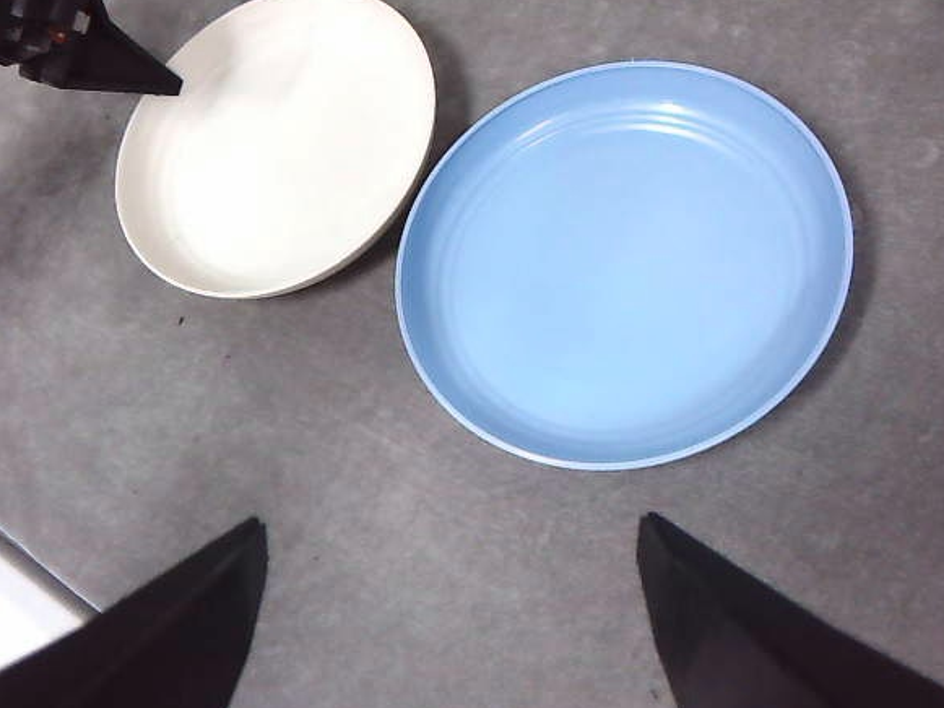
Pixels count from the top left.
Q1. Does the white plate @ (268, 140) measure narrower than 30 cm? Write 1 for yes and 0 for no.
A1. 1

Q2. Up or down in the image: which way must the white plate @ (268, 140) move to reach the blue plate @ (626, 262)?
A2. down

Q3. Which way, right or left, should the blue plate @ (626, 262) be shifted to be centred horizontally in the image?
A3. left

Q4. Compared to the white plate @ (268, 140), is the blue plate @ (626, 262) more to the left or to the right in this photo?
A4. right

